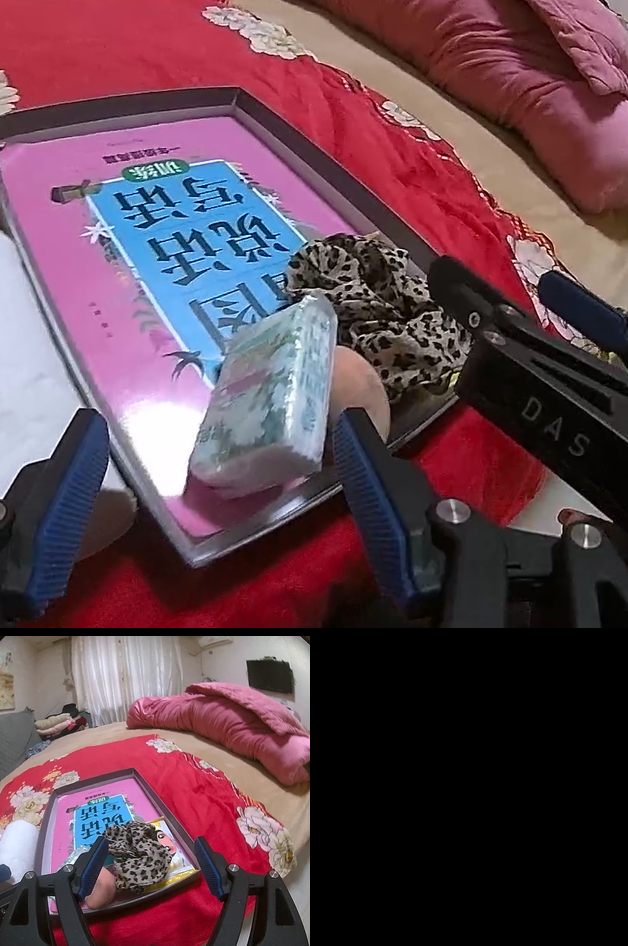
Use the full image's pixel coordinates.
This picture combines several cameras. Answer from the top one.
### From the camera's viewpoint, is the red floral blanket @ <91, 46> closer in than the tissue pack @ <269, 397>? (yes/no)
no

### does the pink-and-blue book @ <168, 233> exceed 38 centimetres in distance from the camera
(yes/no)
no

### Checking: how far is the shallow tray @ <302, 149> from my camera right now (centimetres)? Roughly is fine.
35

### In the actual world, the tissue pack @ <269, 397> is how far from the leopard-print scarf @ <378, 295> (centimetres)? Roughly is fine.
10

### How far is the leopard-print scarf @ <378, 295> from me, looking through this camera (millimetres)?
246

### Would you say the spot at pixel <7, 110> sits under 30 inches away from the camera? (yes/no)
yes

